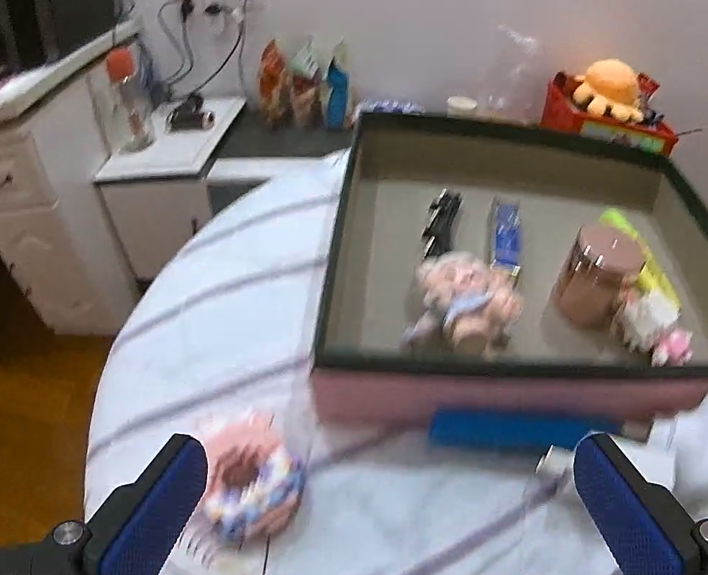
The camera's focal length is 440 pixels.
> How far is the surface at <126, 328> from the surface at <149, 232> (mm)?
888
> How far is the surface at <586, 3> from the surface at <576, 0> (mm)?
29
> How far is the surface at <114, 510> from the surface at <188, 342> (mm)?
185
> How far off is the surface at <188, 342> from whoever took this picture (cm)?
25.0
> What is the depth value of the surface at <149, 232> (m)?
1.050
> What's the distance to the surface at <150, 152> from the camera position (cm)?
97.4
